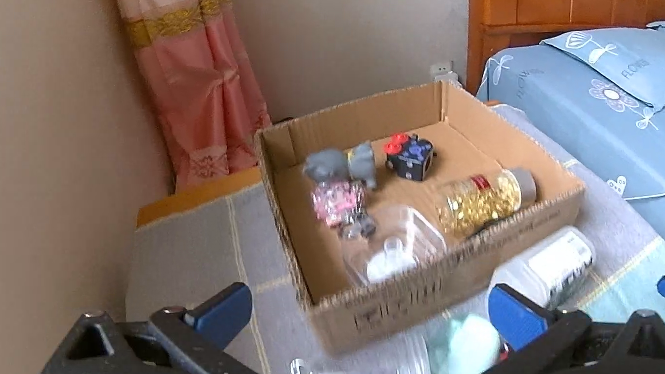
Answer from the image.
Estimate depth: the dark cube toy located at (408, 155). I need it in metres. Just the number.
0.383

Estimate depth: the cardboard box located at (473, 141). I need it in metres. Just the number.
0.433

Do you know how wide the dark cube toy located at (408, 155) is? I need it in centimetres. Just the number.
5.3

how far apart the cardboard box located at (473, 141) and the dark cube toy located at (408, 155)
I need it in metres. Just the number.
0.103

